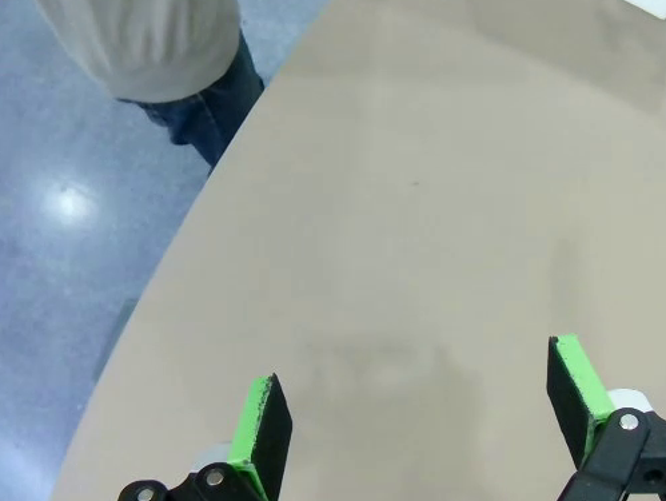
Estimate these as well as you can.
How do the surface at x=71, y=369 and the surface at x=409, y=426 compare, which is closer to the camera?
surface at x=409, y=426
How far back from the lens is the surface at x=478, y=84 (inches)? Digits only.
17.7
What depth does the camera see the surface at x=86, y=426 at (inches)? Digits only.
16.0
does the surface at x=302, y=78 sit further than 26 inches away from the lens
nope
